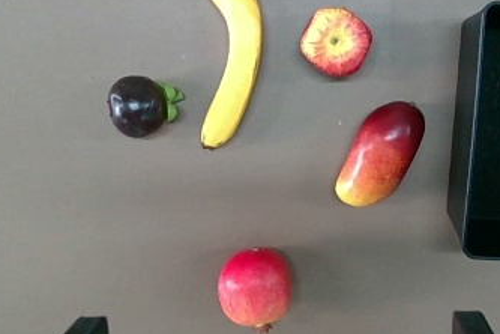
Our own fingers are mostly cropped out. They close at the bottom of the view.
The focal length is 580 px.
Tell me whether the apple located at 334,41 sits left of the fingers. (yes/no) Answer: no
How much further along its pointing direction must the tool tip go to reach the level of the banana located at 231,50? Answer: Approximately 17.0 inches.
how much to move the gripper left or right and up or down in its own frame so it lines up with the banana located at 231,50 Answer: The alignment correction needed for the banana located at 231,50 in gripper coordinates is 3.2 inches left and 3.2 inches up.
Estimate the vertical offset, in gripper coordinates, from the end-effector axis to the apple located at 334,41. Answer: The up/down offset of the apple located at 334,41 from the tool axis, in the end effector's frame, is 3.6 inches up.
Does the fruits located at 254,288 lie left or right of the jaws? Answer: Confirmed: left.
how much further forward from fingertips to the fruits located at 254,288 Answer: The fruits located at 254,288: 16.0 inches.
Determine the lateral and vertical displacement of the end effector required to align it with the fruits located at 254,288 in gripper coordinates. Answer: Move the gripper 2.3 inches left and 6.1 inches down.
